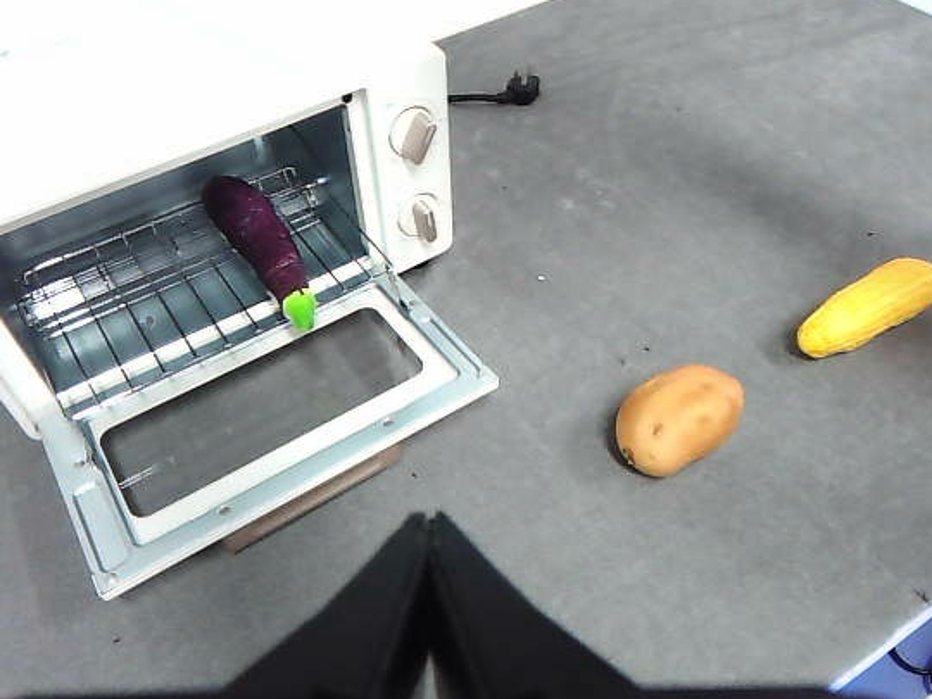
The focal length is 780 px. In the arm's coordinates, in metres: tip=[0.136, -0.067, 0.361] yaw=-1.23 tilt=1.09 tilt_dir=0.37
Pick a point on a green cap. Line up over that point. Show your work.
Green cap: pixel (301, 302)
Spot straight below the gripper: below the image
Gap right in the image: about -0.102 m
Gap up in the image: about 0.337 m
Image right, in the arm's axes = (cos(yaw), sin(yaw)) = (cos(-1.23), sin(-1.23)) = (0.334, -0.942)
Image up, in the arm's axes = (-sin(yaw), cos(yaw)) = (0.942, 0.334)
Move = gap right * image right + gap up * image up = -0.102 * (0.334, -0.942) + 0.337 * (0.942, 0.334) = (0.283, 0.209) m
Goal = tip + move = (0.136, -0.067) + (0.283, 0.209) = (0.419, 0.142) m
Length of the move = sqrt(0.283^2 + 0.209^2) = 0.352 m
Already lined up (within 0.02 m)? 0.352 >= 0.02, so no
